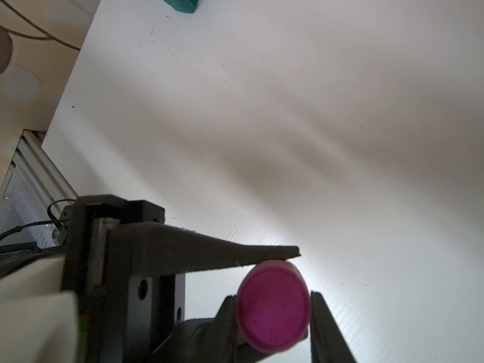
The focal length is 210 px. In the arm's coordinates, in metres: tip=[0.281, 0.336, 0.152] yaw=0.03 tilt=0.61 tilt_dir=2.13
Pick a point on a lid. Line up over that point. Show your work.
Lid: at (273, 306)
Spot straight below the gripper: (269, 310)
Error right in the picture ~ 0.005 m
Error up in the picture ~ 0.007 m
Picture right, in the arm's axes = (cos(yaw), sin(yaw)) = (cos(0.03), sin(0.03)) = (1.000, 0.030)
Picture up, in the arm's axes = (-sin(yaw), cos(yaw)) = (-0.030, 1.000)
Move = error right * picture right + error up * picture up = 0.005 * (1.000, 0.030) + 0.007 * (-0.030, 1.000) = (0.005, 0.007) m
Goal = tip + move = (0.281, 0.336) + (0.005, 0.007) = (0.286, 0.343) m
Length of the move = sqrt(0.005**2 + 0.007**2) = 0.009 m
Lined up before the move (within 0.02 m)? 0.009 < 0.02, so yes
